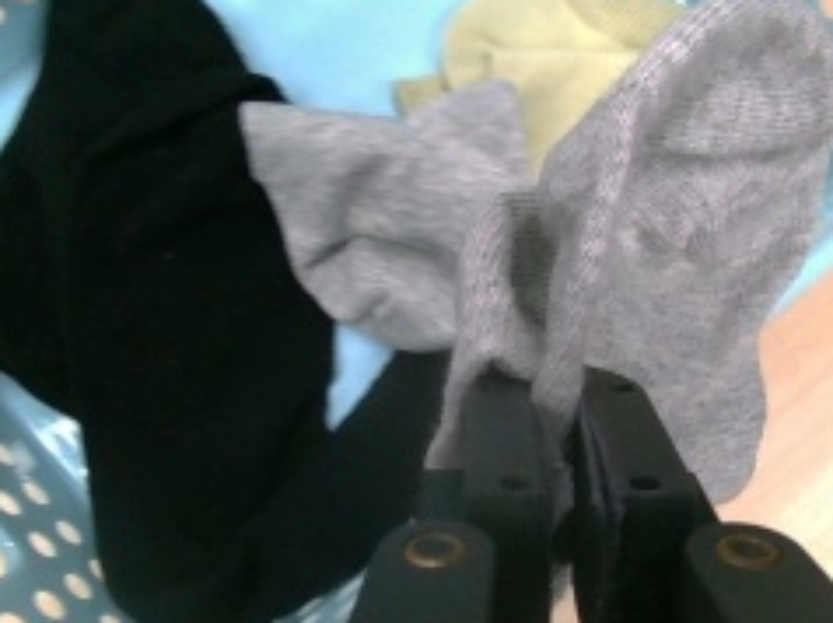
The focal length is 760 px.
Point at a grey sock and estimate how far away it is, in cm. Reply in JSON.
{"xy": [379, 183], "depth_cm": 21.2}
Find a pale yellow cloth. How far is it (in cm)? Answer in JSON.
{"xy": [551, 33], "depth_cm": 25.8}
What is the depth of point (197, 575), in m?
0.23
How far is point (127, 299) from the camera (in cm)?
23.3
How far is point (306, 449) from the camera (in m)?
0.25
